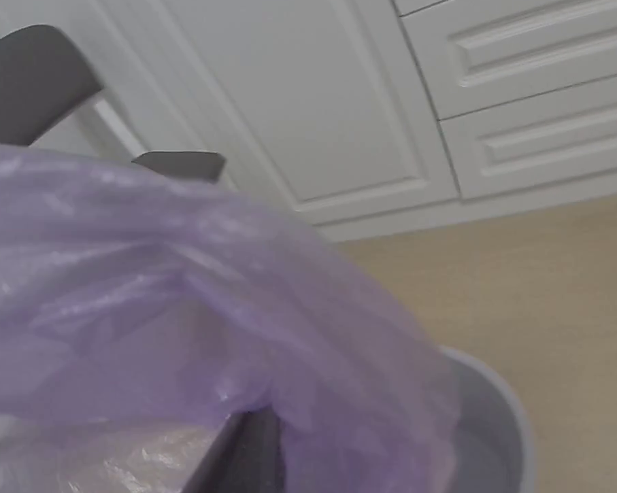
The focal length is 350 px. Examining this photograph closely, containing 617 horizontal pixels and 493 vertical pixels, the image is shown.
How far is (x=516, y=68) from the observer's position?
43.7 centimetres

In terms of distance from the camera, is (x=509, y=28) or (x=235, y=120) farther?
(x=235, y=120)

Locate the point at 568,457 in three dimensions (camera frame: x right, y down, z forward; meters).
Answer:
(0.341, 0.286, 0.377)

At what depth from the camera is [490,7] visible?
381 mm

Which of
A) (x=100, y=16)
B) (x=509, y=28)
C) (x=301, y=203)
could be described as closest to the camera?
(x=509, y=28)

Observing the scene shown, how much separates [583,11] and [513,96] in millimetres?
164

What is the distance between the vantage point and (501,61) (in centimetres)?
43.6

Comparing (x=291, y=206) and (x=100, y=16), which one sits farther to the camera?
(x=291, y=206)

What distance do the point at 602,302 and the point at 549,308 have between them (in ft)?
0.285

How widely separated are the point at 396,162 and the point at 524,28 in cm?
31.1

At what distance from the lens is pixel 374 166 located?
2.137ft

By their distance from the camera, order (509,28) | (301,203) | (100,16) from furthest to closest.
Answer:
(301,203), (100,16), (509,28)

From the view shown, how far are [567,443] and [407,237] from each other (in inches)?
19.63

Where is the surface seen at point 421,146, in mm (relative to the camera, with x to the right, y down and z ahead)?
(200, -171, 589)

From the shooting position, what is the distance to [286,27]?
476 millimetres

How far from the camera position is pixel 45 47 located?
1.607 feet

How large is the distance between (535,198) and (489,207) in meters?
0.092

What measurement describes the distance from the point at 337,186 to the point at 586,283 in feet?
1.613

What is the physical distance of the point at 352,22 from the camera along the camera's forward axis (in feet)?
1.470

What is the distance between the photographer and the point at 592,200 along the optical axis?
582mm

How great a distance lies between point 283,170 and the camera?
713mm

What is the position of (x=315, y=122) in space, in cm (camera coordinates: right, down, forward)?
(1.4, -22.1, 60.4)

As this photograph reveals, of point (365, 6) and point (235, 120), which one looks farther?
point (235, 120)
